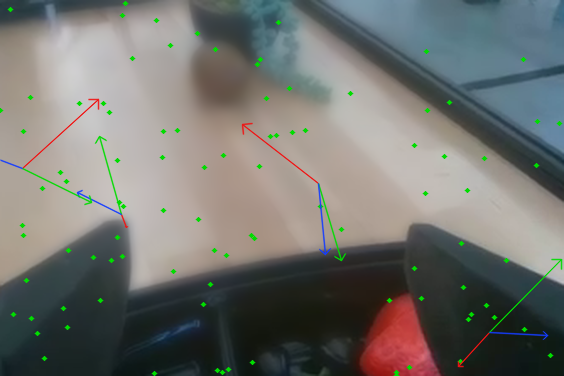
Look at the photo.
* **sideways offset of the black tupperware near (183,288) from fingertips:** Left by 2.6 centimetres
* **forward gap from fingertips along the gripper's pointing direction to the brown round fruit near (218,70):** 39.3 centimetres
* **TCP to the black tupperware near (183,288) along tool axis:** 12.2 centimetres
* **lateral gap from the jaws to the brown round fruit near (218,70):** Left by 0.8 centimetres
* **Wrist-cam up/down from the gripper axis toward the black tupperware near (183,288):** Down
